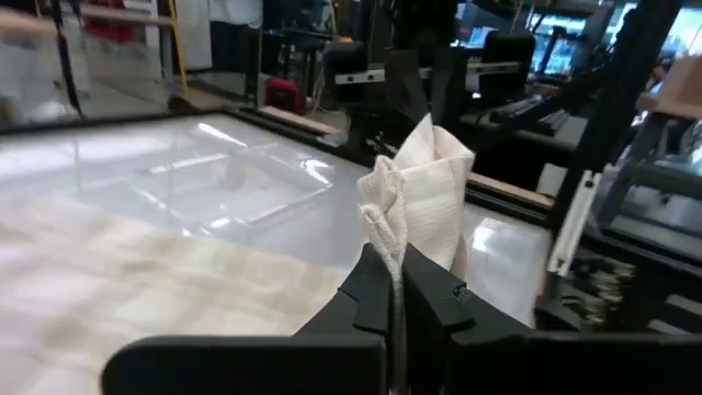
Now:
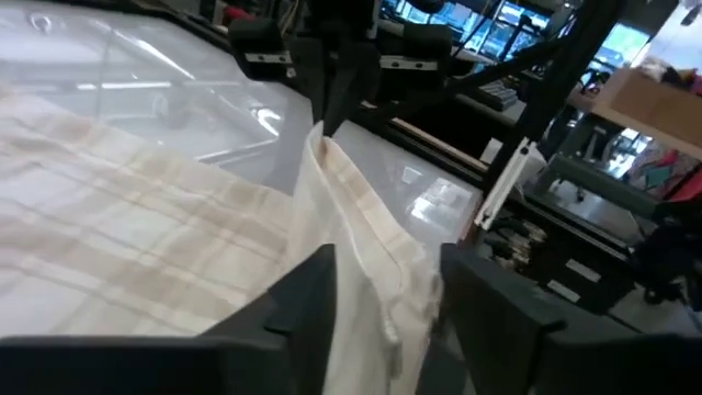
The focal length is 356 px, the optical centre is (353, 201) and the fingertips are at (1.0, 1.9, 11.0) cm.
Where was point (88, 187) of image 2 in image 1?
[185, 297]
